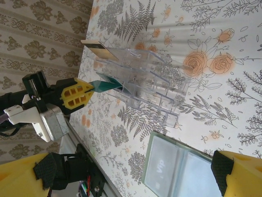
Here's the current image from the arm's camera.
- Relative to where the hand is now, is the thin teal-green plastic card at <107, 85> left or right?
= left
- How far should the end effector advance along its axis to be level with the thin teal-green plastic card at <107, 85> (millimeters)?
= 217
